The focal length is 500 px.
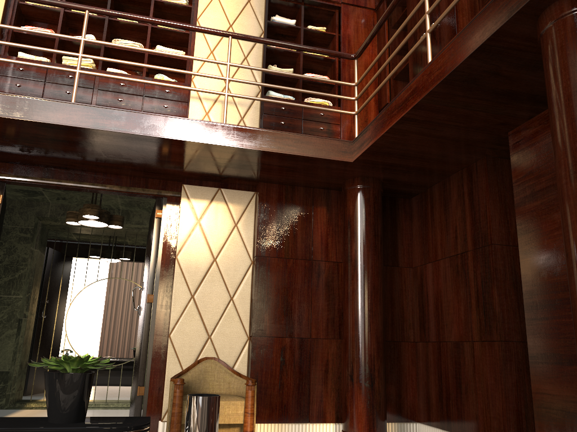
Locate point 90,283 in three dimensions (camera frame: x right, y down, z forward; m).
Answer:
(-2.14, 0.74, 5.41)

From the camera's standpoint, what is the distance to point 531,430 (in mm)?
2975

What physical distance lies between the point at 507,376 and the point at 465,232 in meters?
1.00

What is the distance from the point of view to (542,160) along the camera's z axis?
7.96ft

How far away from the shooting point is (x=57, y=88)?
156 inches

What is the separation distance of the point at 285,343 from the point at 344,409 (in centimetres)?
63

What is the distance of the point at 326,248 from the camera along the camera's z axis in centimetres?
405

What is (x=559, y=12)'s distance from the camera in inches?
74.0

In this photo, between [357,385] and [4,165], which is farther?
[4,165]

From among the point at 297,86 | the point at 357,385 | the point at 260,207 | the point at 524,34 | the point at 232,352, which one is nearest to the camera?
the point at 524,34

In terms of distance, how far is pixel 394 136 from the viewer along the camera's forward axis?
3.12 metres

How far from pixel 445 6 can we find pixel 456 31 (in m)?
0.31

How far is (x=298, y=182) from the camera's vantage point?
4.04 metres

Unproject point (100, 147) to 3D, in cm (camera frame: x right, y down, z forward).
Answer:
(-129, -47, 343)

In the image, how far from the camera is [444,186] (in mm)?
3837

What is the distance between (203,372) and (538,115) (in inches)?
105

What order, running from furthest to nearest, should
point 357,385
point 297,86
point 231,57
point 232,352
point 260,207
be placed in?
point 297,86
point 231,57
point 260,207
point 232,352
point 357,385

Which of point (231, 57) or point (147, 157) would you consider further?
point (231, 57)

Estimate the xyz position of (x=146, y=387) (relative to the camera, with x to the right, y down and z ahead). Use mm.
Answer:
(-1049, 1265, 3685)

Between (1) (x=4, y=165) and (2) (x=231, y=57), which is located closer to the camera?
(1) (x=4, y=165)

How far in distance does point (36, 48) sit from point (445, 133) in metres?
2.66

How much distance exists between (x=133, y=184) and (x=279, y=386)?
76.7 inches

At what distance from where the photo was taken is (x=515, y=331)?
10.2 feet
